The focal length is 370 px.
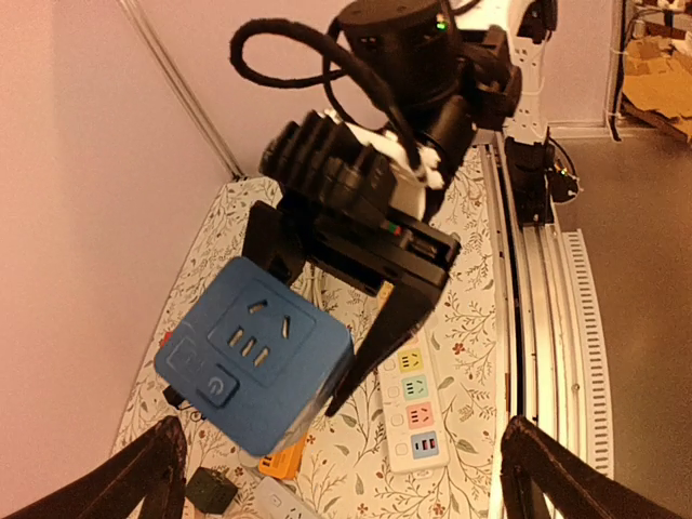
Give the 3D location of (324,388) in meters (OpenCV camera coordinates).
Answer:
(-0.007, 0.051, 0.133)

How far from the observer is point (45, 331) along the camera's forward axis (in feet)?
1.648

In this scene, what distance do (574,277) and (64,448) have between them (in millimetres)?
959

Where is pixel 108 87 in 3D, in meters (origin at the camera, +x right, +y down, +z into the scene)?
(-0.511, -0.364, 0.636)

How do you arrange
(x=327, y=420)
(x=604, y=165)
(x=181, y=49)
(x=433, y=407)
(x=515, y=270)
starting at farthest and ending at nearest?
(x=181, y=49), (x=604, y=165), (x=515, y=270), (x=327, y=420), (x=433, y=407)

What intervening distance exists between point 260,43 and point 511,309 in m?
0.751

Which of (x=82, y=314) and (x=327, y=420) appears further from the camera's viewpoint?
(x=82, y=314)

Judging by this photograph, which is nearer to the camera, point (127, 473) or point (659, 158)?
point (127, 473)

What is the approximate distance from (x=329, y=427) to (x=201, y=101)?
0.845 metres

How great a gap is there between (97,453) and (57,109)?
0.683 metres

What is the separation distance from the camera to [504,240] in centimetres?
61.5

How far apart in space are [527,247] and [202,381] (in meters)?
0.594

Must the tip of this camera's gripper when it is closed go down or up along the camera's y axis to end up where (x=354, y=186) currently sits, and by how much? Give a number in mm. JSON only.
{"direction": "up", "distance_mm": 72}

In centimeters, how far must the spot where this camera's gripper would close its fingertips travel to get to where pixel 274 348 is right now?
4.8

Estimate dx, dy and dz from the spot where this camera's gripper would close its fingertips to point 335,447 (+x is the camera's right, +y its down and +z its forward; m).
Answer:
(-0.011, 0.230, 0.397)

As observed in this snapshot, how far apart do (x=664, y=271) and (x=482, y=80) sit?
528mm

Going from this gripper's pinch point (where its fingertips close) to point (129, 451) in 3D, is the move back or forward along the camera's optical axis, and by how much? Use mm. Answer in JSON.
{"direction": "back", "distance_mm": 23}

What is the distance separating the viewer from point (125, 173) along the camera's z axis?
699 mm

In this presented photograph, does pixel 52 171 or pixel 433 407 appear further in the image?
pixel 52 171

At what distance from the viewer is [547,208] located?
0.604 metres

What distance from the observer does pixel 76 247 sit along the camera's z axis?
58.0cm

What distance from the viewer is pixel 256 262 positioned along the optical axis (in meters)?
0.174

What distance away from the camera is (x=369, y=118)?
2.801 feet

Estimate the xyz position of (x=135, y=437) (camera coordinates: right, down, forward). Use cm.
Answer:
(-41.4, 36.7, 59.5)

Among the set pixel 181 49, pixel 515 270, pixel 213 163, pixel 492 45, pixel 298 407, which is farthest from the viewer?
pixel 213 163

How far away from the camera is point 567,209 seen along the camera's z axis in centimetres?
60.0

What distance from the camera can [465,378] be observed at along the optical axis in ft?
1.613
